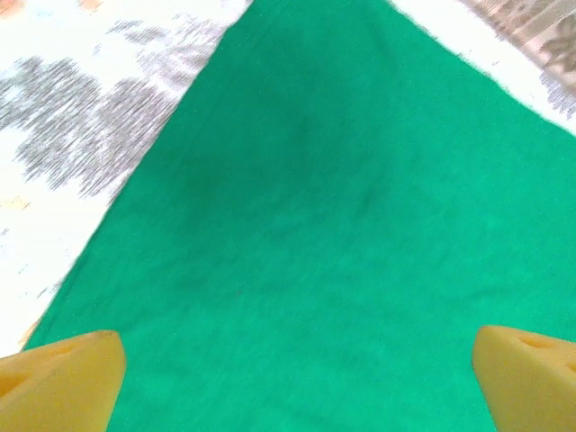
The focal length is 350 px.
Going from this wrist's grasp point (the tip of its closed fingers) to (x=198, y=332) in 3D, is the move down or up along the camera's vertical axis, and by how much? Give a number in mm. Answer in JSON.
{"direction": "down", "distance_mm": 29}

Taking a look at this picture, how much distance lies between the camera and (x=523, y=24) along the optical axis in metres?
0.36

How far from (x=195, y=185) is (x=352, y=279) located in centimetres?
11.5

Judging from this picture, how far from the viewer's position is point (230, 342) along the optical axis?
195 mm

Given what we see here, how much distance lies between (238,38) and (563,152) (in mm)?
314

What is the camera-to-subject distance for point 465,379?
9.49 inches

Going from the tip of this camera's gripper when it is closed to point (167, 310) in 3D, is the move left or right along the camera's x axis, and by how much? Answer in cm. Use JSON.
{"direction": "left", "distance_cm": 6.8}

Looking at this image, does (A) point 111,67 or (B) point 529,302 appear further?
(B) point 529,302

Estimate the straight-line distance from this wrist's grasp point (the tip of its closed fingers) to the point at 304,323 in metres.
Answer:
0.12

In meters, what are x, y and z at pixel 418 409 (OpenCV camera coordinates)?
(0.083, 0.125, 0.225)

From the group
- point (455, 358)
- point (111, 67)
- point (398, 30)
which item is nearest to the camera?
point (111, 67)

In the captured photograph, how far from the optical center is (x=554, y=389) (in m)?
0.07

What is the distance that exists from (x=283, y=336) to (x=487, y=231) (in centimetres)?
18.4

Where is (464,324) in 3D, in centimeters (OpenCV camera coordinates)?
(12.5, 7.8, 25.0)

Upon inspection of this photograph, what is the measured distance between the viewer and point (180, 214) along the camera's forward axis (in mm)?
200

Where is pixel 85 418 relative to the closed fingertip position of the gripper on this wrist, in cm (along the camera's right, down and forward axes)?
(-4.9, 1.2, -1.5)

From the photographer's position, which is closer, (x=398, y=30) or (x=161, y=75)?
(x=161, y=75)

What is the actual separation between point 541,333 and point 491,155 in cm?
14.8

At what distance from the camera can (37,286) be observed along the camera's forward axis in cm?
17.1

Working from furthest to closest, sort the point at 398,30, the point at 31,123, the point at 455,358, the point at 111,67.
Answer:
1. the point at 398,30
2. the point at 455,358
3. the point at 111,67
4. the point at 31,123

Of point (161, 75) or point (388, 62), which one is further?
point (388, 62)

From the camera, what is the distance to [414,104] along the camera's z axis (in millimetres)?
278

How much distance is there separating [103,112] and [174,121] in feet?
0.13

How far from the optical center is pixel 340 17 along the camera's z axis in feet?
0.89

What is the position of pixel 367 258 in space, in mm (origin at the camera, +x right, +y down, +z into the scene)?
(51, 28, 235)

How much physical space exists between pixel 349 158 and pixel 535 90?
0.23 metres

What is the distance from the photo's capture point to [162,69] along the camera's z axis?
0.22 meters
